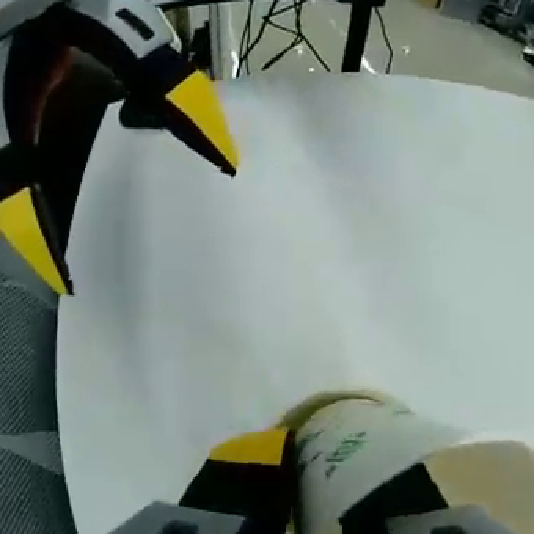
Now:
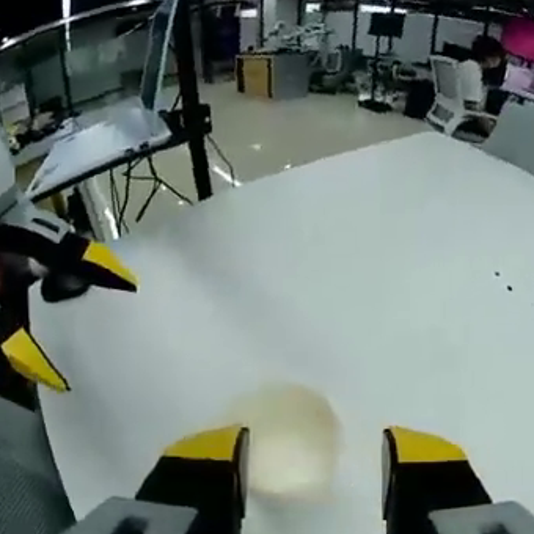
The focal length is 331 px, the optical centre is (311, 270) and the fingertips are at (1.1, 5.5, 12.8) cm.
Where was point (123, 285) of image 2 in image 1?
[212, 153]
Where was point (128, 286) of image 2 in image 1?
[217, 158]
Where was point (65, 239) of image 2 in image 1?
[153, 55]
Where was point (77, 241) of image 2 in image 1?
[171, 65]
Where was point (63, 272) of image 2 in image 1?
[140, 106]
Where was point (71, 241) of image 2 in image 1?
[161, 61]
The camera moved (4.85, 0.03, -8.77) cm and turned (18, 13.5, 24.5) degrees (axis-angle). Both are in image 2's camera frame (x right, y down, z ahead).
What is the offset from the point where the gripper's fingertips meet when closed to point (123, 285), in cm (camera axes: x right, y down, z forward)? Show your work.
Match in image 1: (212, 153)
Lens distortion: too large to triangulate
Depth by eye ≈ 22.0 cm
Right of the camera ≈ -14.2 cm
Down from the camera ≈ 1.1 cm
From the fingertips = (right, down, depth) - fingertips = (-14.2, 1.1, 22.0) - (1.1, 5.5, 12.8) = (-15.3, -4.4, 9.2) cm
If I closed now, would that point be between the fingertips? no
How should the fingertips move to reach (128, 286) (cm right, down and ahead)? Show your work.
Match in image 1: (217, 158)
Lens distortion: too large to triangulate
Depth by eye ≈ 22.1 cm
Right of the camera ≈ -13.8 cm
Down from the camera ≈ 1.2 cm
From the fingertips = (right, down, depth) - fingertips = (-13.8, 1.2, 22.1) - (1.1, 5.5, 12.8) = (-14.9, -4.3, 9.3) cm
If I closed now, would that point be between the fingertips? no
